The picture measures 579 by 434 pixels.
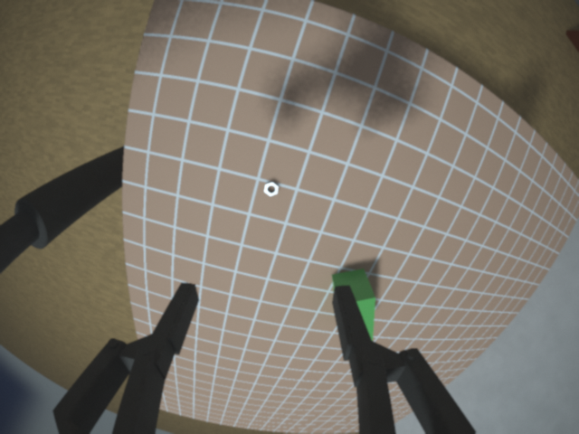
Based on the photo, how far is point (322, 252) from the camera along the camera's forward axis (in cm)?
30.3

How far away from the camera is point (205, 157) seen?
0.25 metres

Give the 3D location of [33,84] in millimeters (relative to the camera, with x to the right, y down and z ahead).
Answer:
(-1327, -688, 740)

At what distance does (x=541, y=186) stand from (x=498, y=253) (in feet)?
0.43

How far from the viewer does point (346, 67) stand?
0.696ft

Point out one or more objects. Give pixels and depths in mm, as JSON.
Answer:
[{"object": "nut", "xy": [271, 192], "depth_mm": 264}]

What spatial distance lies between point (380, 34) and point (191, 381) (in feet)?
2.16

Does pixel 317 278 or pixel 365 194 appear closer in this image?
pixel 365 194

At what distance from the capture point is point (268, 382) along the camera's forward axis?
0.44 metres

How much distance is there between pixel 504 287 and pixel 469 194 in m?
0.25

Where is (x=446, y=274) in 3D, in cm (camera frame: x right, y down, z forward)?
(23.2, 8.5, 32.8)

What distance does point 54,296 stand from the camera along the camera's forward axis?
4.532ft

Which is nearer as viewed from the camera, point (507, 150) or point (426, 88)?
point (426, 88)

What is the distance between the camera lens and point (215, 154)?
0.25 metres

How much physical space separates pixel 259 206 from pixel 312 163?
73 mm

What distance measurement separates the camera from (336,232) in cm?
29.1

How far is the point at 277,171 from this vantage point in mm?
258

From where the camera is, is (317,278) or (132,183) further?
(317,278)
